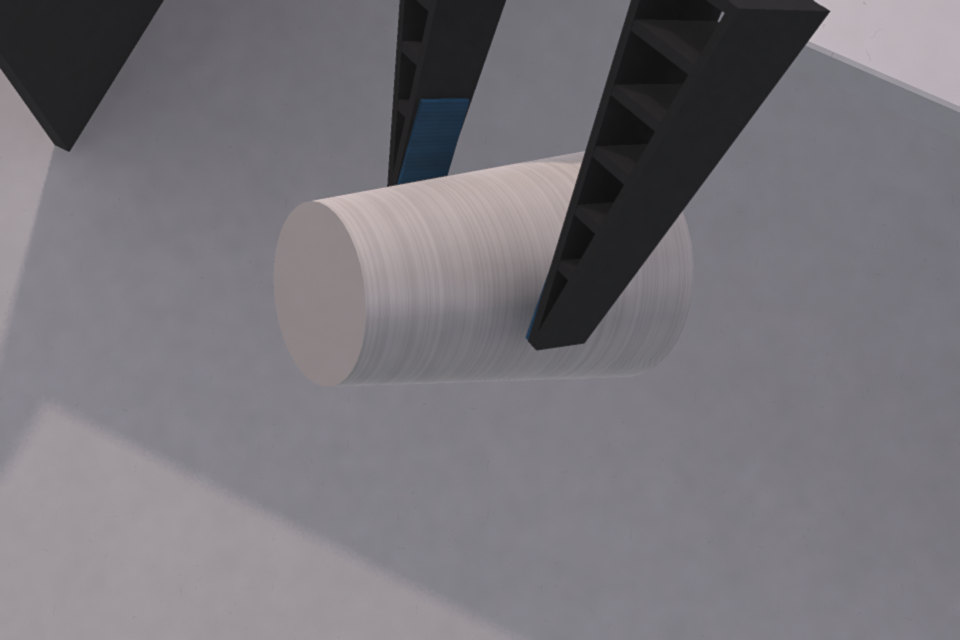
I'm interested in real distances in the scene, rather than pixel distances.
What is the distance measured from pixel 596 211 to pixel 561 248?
0.014 m

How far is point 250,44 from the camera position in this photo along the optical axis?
1702 millimetres

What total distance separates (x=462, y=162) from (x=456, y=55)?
125.7 centimetres

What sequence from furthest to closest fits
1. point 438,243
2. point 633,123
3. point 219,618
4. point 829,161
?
point 829,161 > point 219,618 > point 438,243 > point 633,123

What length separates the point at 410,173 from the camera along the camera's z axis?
1.384 ft

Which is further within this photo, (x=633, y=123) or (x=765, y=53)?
(x=633, y=123)

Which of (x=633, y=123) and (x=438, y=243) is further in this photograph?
(x=438, y=243)

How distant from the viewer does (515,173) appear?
0.403 metres

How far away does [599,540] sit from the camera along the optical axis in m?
1.535

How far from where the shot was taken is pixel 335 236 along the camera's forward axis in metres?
0.369

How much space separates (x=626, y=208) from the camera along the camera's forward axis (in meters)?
0.341

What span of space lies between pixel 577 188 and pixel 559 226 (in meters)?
0.040

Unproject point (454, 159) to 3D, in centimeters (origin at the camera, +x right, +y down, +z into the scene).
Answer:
(-2.9, -18.5, 166.0)

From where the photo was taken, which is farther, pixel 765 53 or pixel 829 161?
pixel 829 161

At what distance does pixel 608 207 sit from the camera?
14.06 inches

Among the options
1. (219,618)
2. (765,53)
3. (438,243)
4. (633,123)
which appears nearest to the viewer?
(765,53)

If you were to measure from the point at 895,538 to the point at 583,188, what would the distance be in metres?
1.284

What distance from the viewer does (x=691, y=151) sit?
0.334m

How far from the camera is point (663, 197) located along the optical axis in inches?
13.58

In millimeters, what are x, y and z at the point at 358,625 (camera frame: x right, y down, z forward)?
(-128, 321, 1510)

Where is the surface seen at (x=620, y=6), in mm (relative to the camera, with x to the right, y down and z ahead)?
(168, -374, 1716)

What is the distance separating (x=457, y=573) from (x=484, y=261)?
1.183 metres

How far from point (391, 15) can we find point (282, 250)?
4.476ft
